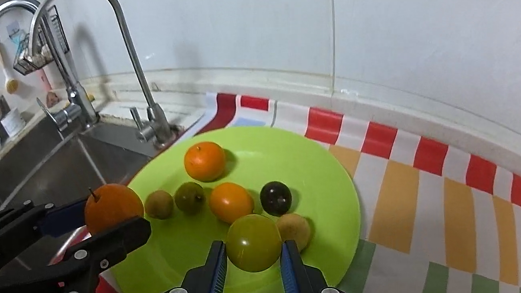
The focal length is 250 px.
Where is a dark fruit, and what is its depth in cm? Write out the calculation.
Pixel: (275, 193)
Endpoints: (275, 181), (275, 215)
Size in pixels = 215 - 181 = 34 px
Actual size ~ 2.7 cm
Distance from the camera = focal length * actual size / size in pixels = 250 * 2.7 / 34 = 19.9 cm
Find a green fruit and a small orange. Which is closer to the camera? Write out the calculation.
Green fruit: pixel (190, 195), depth ~ 20.5 cm
Small orange: pixel (204, 161), depth ~ 22.6 cm
Comparison: 20.5 < 22.6
Closer: green fruit
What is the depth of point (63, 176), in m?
0.35
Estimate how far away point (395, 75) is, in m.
0.22
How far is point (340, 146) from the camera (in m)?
0.26
